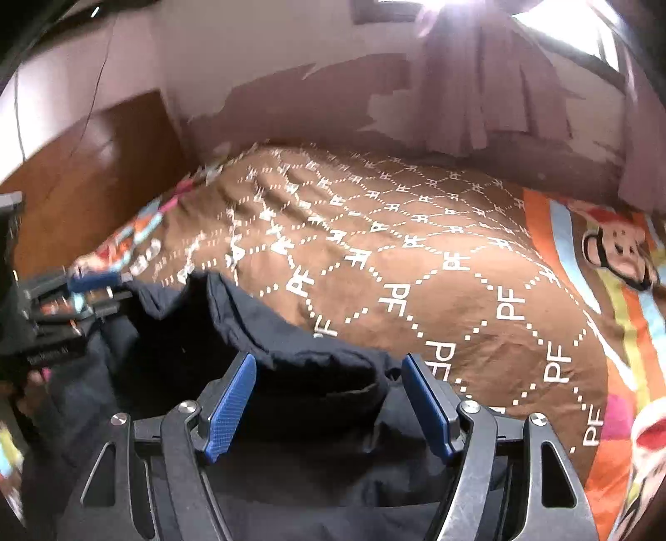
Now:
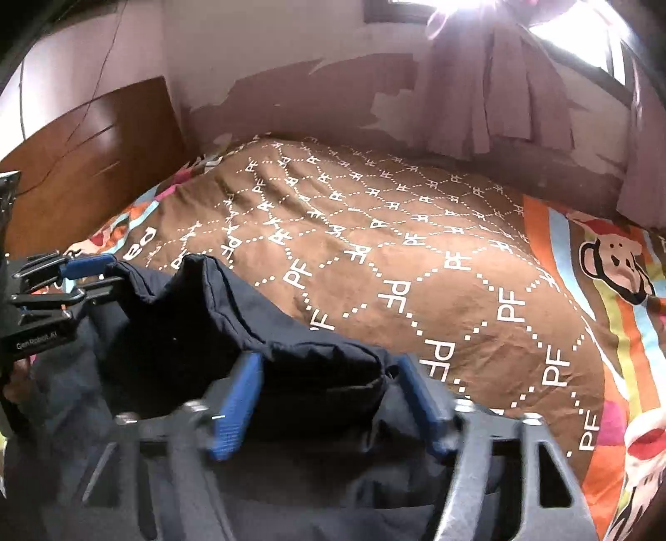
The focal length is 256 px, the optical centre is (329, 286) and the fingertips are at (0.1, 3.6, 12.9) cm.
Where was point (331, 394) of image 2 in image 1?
[331, 397]
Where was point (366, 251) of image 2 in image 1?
[366, 256]
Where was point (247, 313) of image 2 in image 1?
[251, 324]
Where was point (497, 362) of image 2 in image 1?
[497, 361]
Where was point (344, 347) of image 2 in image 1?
[339, 355]
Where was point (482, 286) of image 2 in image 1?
[481, 285]
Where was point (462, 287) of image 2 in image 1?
[461, 287]
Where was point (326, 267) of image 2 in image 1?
[328, 274]
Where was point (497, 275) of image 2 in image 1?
[496, 274]
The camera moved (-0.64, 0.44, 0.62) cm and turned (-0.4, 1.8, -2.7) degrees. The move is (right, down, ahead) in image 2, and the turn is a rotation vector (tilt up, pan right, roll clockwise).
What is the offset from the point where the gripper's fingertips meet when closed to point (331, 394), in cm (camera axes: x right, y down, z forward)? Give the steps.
Match in image 1: (331, 397)
Lens distortion: small
Without the rotation = (331, 397) rotated by (0.4, -1.8, 2.7) degrees = (318, 395)
Shift in x = 318 − 331 = -13 px
Pixels from centre = 318 − 329 = -11 px
Depth = (focal length × move right − pixels from centre × move ahead) / shift = (256 × (-0.64) − (-11) × 0.62) / (-13) = (-163.84 − (-6.82)) / (-13) = -157.02 / (-13) = 12.1 cm
Right of the camera ≈ 0.1 cm
Down from the camera ≈ 5.4 cm
Offset = (right, down, depth) − fingertips = (0.1, 5.4, 12.1) − (0.1, 3.6, 12.9) = (0.0, 1.8, -0.8) cm
Between the fingers? maybe
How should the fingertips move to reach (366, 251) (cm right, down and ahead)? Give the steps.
Match in image 1: (366, 256)
Lens distortion: small
Without the rotation = (366, 256) rotated by (0.4, -1.8, 2.7) degrees = (359, 256)
Shift in x = 359 − 366 = -7 px, too small to triangulate
Depth by eye ≈ 27.3 cm
Right of the camera = (x − centre x) × depth / focal length = (366 − 329) × 27.3 / 256 = 3.9 cm
Down from the camera = (y − centre y) × depth / focal length = (251 − 286) × 27.3 / 256 = -3.7 cm
Offset = (right, down, depth) − fingertips = (3.9, -3.7, 27.3) − (0.1, 3.6, 12.9) = (3.8, -7.3, 14.4) cm
Between the fingers? no
